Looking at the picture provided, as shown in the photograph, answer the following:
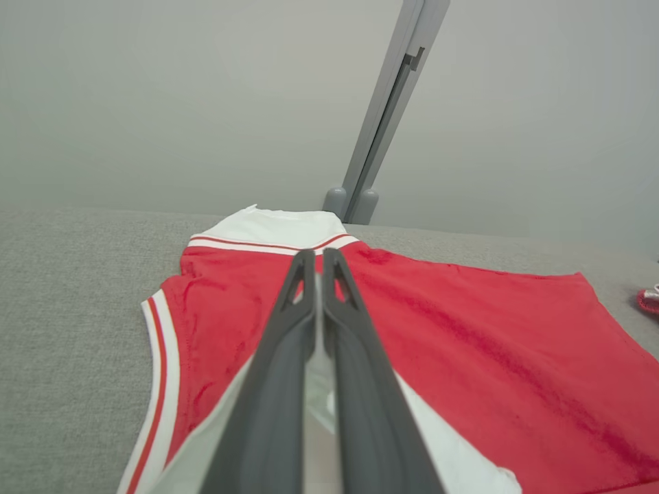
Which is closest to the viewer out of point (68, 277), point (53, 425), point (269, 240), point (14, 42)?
point (53, 425)

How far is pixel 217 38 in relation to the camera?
443 mm

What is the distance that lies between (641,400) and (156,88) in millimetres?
653

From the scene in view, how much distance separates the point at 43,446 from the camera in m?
0.161

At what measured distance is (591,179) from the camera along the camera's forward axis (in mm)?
743

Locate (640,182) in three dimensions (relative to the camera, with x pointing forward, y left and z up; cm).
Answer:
(77.0, -73.5, 15.1)

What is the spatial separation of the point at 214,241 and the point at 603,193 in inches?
35.46

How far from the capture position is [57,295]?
8.85 inches

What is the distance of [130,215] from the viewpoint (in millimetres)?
311

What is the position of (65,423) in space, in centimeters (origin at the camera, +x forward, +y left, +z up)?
(17.0, 13.8, -9.2)

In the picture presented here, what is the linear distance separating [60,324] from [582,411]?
14.45 inches

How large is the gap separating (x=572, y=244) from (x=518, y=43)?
1.077ft

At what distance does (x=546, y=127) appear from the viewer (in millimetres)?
634

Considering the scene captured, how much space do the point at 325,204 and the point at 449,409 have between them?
498 millimetres

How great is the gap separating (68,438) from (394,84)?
574 mm

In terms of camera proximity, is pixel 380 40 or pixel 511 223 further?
pixel 511 223

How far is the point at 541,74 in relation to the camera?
22.04 inches

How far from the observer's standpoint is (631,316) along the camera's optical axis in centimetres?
36.4

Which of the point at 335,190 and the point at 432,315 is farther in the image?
the point at 335,190

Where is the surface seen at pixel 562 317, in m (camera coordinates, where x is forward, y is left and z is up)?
(0.325, -0.226, -0.068)

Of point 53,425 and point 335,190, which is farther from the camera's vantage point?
point 335,190

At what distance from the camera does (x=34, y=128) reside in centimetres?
48.2

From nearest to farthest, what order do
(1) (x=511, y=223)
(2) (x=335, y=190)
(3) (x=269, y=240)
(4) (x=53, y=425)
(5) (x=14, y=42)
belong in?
1. (4) (x=53, y=425)
2. (3) (x=269, y=240)
3. (5) (x=14, y=42)
4. (2) (x=335, y=190)
5. (1) (x=511, y=223)
